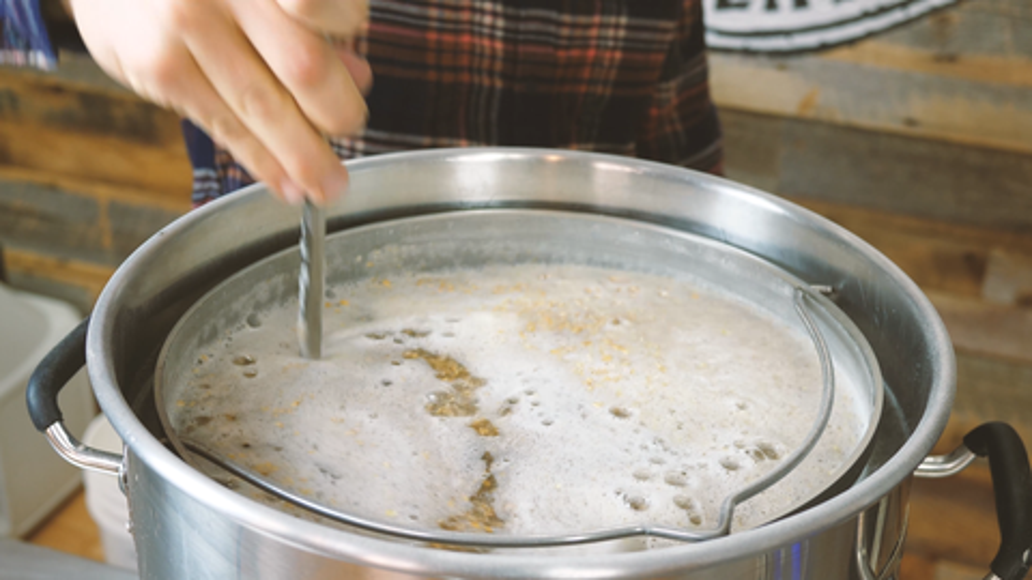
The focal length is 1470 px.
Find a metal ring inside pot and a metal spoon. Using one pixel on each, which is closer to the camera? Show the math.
Metal ring inside pot: at (575, 250), depth ~ 79.7 cm
Metal spoon: at (312, 280), depth ~ 66.2 cm
Compare the depths: 66.2 < 79.7
Closer to the camera: metal spoon
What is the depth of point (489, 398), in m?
0.673
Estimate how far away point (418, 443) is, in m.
0.640
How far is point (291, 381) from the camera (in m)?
0.681
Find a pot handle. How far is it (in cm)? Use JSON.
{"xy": [50, 407], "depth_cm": 59.6}
